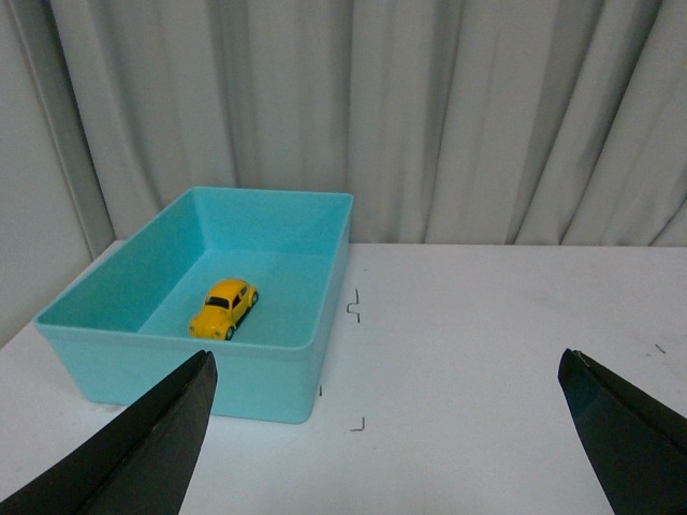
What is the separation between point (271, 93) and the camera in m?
0.51

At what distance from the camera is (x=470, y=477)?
35.1 cm

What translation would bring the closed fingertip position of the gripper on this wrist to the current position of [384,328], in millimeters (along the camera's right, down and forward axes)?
(40, 56, 406)

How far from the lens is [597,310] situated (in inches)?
21.56

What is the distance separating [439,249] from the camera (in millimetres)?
673

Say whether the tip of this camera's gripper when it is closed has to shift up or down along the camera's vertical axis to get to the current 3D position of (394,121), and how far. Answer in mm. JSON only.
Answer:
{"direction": "up", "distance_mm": 192}

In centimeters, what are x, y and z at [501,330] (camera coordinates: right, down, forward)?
(19.0, 8.0, 51.1)

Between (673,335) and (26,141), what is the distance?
2.639 feet

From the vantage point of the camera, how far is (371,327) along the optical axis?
50.9 cm

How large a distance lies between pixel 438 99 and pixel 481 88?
0.05 meters

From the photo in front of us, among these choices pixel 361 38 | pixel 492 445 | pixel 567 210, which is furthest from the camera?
pixel 567 210

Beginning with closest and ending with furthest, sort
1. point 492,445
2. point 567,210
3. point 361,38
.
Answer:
point 492,445, point 361,38, point 567,210

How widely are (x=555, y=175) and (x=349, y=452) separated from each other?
1.415ft

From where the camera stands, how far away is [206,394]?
9.7 cm

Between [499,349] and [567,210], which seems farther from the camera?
[567,210]

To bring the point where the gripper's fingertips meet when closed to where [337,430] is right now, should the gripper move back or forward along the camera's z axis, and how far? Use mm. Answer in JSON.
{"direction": "forward", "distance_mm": 283}

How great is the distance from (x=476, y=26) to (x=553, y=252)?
0.37 m

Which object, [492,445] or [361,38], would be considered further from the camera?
[361,38]

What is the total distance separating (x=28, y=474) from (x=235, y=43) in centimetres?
46.2

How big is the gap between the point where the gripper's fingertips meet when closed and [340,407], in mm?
328

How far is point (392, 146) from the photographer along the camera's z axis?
531 mm

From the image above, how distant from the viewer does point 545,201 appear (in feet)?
1.90

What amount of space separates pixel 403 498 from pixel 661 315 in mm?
429

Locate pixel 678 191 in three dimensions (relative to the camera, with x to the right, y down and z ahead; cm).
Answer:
(44.8, -9.7, 56.6)

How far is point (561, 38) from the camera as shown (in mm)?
469

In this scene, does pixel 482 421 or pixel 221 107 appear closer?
pixel 482 421

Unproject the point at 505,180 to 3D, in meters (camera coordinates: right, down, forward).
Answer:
(0.209, -0.107, 0.551)
